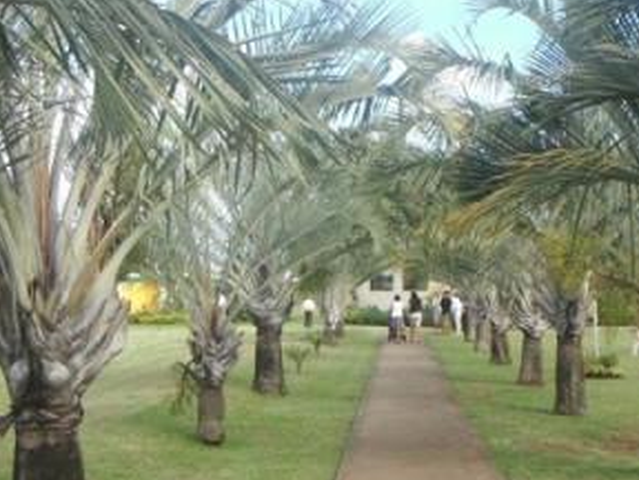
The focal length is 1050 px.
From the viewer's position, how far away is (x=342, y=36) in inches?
294

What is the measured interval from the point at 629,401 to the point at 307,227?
7.15 m

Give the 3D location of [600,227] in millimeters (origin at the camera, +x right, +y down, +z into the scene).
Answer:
(2909, -131, 10702)

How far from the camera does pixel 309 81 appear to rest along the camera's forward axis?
618 cm

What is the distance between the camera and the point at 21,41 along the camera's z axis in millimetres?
3497

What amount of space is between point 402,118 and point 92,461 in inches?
194

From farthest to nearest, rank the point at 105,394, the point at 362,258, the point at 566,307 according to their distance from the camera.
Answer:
1. the point at 362,258
2. the point at 105,394
3. the point at 566,307

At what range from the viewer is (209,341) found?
41.5 feet

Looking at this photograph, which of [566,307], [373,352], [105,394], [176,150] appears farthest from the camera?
[373,352]

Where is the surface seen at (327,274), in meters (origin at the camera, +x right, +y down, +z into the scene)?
(0.21, 0.86, 26.01)

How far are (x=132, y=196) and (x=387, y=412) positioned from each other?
9.55 m

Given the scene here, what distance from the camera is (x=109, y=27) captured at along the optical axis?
10.9ft

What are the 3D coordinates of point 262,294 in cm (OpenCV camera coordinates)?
(-92, 91, 1747)

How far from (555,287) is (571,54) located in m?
10.4

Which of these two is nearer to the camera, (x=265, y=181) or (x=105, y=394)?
(x=265, y=181)

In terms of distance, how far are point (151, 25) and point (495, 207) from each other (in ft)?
9.34

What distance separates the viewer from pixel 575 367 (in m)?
15.6

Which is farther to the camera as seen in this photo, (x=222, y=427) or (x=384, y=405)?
(x=384, y=405)

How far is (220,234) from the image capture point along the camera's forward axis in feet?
42.5

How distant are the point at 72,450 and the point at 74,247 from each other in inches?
50.1

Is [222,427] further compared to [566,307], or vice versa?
[566,307]

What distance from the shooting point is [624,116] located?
5.24 m

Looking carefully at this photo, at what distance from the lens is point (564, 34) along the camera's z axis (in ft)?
18.8
